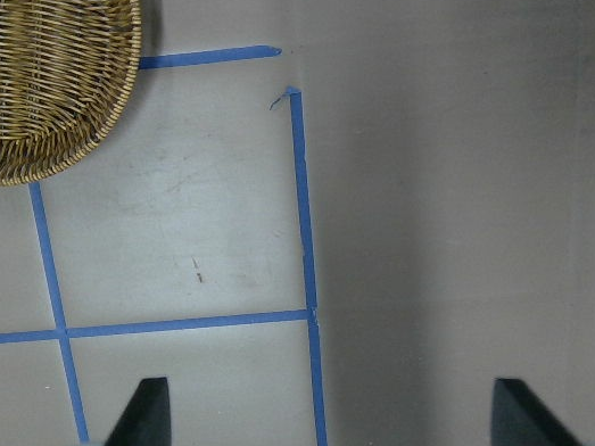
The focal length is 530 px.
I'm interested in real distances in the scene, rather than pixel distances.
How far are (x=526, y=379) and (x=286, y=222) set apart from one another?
0.945 ft

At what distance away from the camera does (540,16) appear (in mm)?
436

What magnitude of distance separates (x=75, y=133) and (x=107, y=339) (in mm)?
202

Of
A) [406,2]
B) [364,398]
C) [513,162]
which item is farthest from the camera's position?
[364,398]

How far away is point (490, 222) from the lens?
0.486 m

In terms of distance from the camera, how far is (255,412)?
0.539 m

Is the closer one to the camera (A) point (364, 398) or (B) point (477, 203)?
(B) point (477, 203)

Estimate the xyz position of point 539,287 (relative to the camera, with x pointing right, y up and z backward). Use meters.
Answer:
(0.227, -0.060, -0.505)

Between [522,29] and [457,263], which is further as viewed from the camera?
[457,263]

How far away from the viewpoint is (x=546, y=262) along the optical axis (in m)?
0.498

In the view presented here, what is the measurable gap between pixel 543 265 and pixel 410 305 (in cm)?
12.7

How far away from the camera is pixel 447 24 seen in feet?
1.433

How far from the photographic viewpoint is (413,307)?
0.509m

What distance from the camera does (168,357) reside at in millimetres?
520

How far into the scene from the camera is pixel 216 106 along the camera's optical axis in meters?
0.452

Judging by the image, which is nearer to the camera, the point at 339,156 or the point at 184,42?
the point at 184,42

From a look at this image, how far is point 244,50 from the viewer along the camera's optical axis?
17.32 inches

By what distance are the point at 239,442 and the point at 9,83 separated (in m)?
0.405

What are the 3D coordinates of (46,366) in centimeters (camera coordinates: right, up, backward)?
(-24.9, -14.3, -52.0)

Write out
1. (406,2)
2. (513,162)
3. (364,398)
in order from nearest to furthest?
(406,2), (513,162), (364,398)

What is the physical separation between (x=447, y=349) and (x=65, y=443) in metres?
0.402

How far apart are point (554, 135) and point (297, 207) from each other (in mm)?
231

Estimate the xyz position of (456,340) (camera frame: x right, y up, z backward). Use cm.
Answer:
(15.4, -11.4, -52.0)
